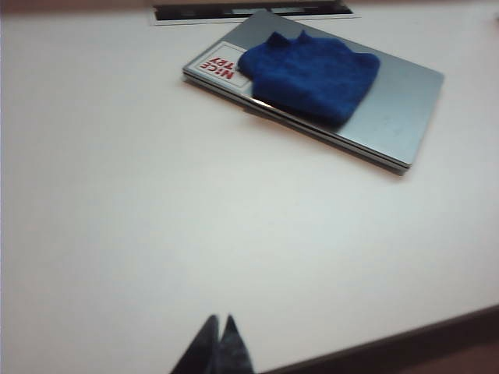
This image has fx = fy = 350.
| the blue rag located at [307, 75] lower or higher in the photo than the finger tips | higher |
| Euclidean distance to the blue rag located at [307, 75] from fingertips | 17 in |
